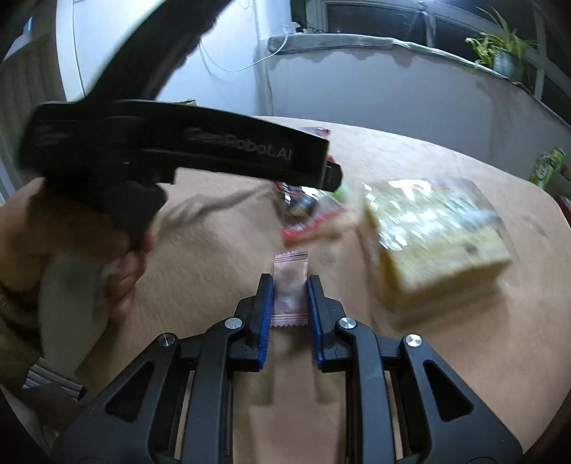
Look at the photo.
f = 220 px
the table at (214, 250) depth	15 cm
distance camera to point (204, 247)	16 cm
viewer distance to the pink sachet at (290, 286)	12 cm
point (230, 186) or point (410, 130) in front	point (230, 186)
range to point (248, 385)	9 cm
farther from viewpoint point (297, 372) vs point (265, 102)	point (265, 102)
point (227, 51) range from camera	49 cm
